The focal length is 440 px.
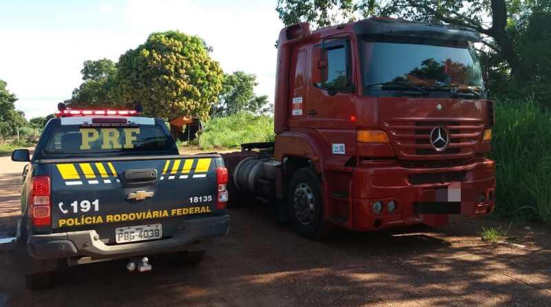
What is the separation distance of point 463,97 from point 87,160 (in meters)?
4.38

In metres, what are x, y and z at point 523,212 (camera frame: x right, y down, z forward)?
(3.90, 0.92, 6.88)

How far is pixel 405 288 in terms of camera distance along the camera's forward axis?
426cm

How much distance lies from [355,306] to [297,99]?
3238 mm

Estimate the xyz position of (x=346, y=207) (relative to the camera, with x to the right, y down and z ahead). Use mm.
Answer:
(860, 648, 5281)

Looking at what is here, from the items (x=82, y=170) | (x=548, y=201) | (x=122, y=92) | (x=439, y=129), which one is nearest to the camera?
(x=82, y=170)

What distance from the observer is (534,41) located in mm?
10828

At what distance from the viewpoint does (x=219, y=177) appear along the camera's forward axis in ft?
14.4

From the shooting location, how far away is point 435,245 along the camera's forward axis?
579 centimetres

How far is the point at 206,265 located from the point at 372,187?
212cm

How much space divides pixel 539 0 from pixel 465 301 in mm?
9939

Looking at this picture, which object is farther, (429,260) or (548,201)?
(548,201)

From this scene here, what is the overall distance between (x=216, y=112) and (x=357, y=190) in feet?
132

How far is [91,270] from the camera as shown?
16.4 ft

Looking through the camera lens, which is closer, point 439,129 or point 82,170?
point 82,170

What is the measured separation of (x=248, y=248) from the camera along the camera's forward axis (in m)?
5.78

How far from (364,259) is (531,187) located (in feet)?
11.2

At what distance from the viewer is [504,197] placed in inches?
285

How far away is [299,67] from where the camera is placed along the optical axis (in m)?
6.26

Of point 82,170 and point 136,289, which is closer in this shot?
point 82,170

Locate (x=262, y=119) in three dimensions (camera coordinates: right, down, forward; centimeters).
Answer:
(-97, -249, 3164)

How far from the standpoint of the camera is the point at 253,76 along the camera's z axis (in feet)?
146

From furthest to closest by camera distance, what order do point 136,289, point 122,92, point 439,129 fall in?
1. point 122,92
2. point 439,129
3. point 136,289
